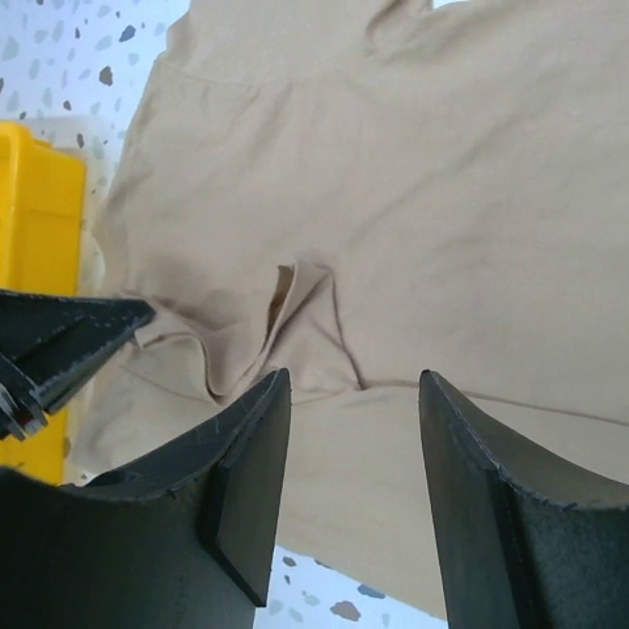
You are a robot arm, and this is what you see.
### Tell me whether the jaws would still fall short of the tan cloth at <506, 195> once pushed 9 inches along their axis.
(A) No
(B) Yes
A

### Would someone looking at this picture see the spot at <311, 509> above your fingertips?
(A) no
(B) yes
A

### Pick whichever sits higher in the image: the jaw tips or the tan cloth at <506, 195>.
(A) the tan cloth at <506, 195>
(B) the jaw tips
A

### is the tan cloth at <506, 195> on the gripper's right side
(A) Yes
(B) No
A

